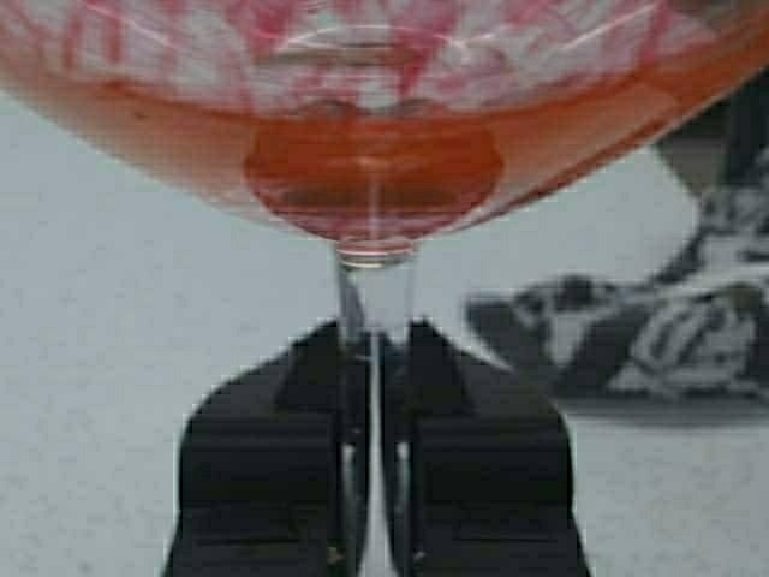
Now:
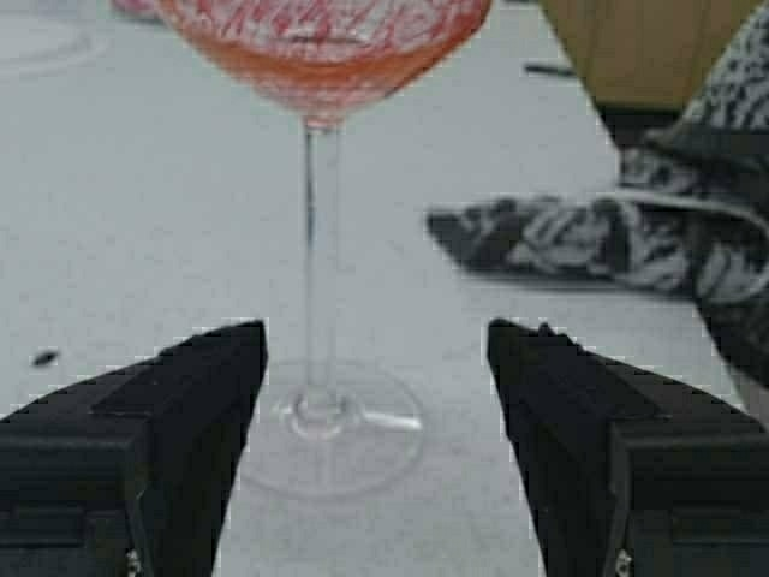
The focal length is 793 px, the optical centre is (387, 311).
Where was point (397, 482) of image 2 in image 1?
out of view
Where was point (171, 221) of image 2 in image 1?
[104, 373]
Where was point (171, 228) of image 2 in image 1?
[104, 388]
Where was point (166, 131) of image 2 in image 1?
[100, 208]
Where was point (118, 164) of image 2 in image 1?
[29, 268]
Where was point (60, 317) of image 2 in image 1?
out of view
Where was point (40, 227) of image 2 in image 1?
out of view
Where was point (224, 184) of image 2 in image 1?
[183, 295]
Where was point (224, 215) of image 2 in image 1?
[185, 355]
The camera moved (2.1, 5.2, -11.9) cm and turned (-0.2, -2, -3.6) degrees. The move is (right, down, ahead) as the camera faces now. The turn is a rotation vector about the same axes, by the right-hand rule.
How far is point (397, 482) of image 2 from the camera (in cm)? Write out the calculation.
Match in image 1: out of view, so can't triangulate
Estimated depth: about 21.4 cm
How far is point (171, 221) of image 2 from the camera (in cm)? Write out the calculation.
Match in image 1: (104, 373)
Lens distortion: small
With the camera's turn undone = (104, 373) rotated by (0.2, 2, 3.6) degrees = (132, 353)
Disparity in y = 353 - 221 = 132 px
Pixels from centre = 353 - 311 = 42 px
Depth = (focal length * move down - pixels from centre * move ahead) / disparity = (793 * 5.2 - 42 * (-11.9)) / 132 = (4123.6 - (-499.8)) / 132 = 4623.4 / 132 = 35.0 cm
